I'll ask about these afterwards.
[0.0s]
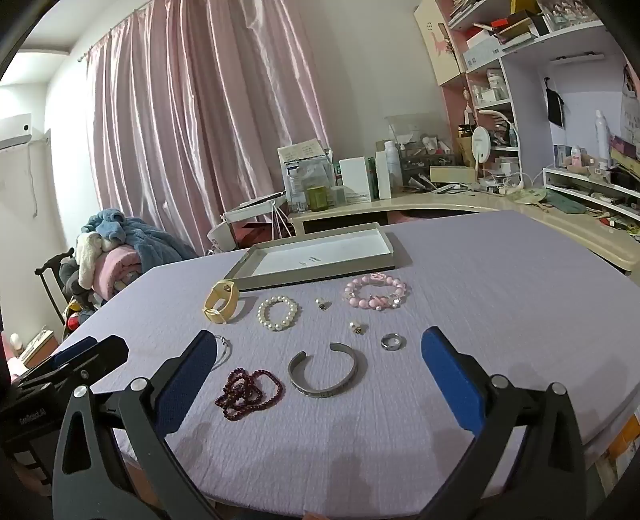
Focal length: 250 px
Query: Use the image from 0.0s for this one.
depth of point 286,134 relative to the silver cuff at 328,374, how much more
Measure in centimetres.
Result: ~95 centimeters
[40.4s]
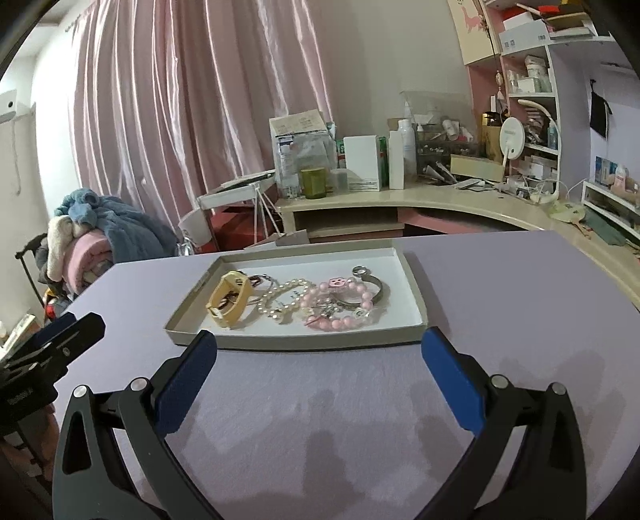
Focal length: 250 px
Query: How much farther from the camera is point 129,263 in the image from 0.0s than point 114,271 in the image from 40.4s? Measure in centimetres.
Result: 40 centimeters
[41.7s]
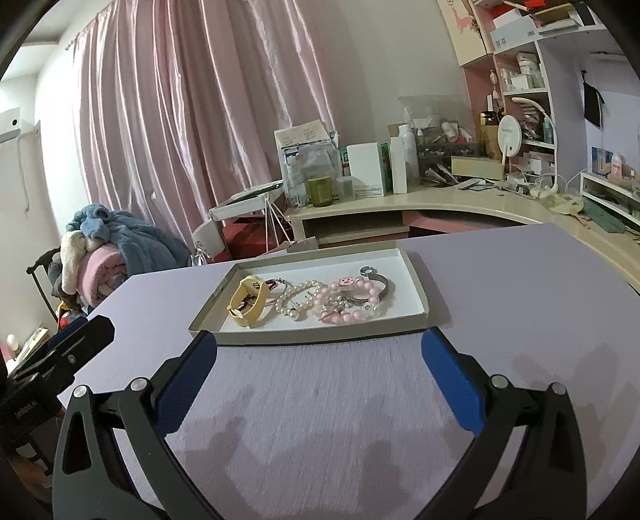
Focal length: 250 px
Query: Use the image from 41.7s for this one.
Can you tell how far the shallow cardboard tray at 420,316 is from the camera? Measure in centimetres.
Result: ~24 centimeters
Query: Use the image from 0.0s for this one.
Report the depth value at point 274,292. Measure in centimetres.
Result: ~40 centimeters
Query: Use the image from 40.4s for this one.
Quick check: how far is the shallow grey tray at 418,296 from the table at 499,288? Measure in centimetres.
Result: ~13 centimeters
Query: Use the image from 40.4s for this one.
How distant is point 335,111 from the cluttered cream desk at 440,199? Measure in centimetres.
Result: ~58 centimeters
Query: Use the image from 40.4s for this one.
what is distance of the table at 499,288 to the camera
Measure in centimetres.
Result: ~26 centimeters
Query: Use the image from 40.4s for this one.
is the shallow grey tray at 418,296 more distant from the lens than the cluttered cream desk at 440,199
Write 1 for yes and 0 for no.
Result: 0
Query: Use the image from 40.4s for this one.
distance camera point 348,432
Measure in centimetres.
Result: ~16 centimeters
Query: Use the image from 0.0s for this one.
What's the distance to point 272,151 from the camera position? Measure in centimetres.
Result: ~120 centimeters
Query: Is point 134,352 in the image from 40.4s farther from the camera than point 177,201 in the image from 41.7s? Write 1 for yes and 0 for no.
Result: 0
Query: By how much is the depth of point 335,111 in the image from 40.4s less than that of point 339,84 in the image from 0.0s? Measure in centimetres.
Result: 17 centimeters
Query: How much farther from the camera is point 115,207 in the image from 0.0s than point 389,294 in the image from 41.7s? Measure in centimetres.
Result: 96 centimeters
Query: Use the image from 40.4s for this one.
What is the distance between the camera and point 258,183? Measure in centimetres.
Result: ~70 centimeters
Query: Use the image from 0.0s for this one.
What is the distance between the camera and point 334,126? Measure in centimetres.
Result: ~115 centimeters
